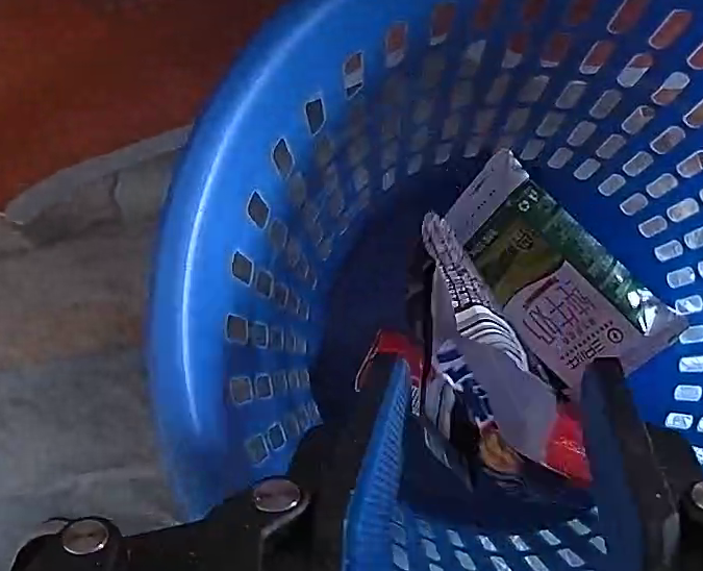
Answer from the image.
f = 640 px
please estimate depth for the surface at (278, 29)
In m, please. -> 0.150m
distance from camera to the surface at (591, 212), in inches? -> 13.5in
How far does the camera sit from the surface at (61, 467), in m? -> 0.379m
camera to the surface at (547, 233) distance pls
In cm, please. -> 32.8cm
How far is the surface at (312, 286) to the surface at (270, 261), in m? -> 0.106m
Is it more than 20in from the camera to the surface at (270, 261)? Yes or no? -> no
